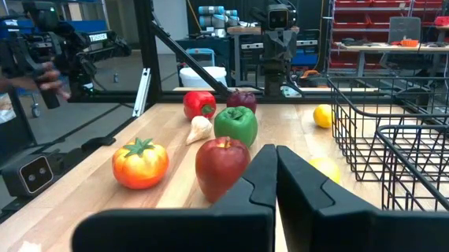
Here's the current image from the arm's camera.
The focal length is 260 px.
Query: The lemon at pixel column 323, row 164 is the target. Which way does the red apple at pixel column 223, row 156 have to move in the image to reach it, right or left?
Result: Right
Query: do the fingertips undershoot the lemon when the gripper goes 34 cm forward?
Result: No
